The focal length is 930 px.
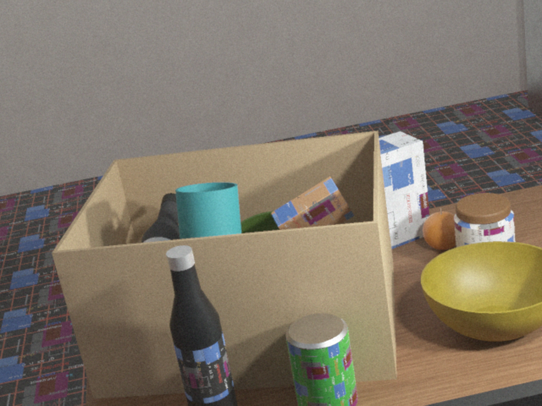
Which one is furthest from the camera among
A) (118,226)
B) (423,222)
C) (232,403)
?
(423,222)

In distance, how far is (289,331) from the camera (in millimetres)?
1103

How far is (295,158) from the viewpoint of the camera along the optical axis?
1.375 metres

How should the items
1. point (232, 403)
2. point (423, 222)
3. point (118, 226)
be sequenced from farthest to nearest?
point (423, 222), point (118, 226), point (232, 403)

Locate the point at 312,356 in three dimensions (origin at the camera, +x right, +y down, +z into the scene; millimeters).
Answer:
(47, 177, 1073)

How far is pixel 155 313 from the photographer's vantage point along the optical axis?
3.821ft

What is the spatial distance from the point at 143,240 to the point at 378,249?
357 millimetres

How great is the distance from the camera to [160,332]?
1.176 m

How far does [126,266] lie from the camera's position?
113.9 cm

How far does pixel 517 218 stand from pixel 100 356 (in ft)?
2.339

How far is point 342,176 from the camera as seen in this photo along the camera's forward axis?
1.380 m

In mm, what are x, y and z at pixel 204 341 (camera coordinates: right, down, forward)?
(-77, 161, 1084)

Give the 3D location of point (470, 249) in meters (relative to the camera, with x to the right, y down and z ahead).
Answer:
(0.278, 0.065, 1.302)

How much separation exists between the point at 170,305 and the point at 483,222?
46.1 cm

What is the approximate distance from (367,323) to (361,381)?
0.086 metres

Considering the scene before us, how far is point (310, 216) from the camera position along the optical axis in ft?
4.019

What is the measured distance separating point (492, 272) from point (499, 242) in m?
0.044

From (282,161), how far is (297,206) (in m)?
0.174

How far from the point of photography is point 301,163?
1378 millimetres

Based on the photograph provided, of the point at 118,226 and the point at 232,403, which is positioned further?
the point at 118,226

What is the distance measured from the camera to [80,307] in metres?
1.173
